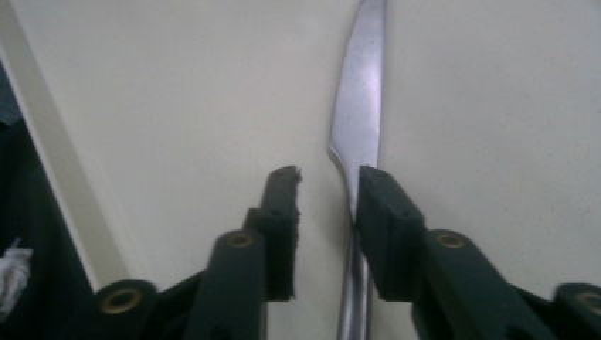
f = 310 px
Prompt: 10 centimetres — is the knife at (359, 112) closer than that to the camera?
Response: No.

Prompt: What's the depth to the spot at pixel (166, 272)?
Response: 13.6 centimetres.

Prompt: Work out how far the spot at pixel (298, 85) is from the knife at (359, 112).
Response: 3.3 centimetres.

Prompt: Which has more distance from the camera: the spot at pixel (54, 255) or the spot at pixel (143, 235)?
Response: The spot at pixel (54, 255).

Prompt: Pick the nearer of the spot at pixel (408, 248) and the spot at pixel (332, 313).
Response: The spot at pixel (408, 248).

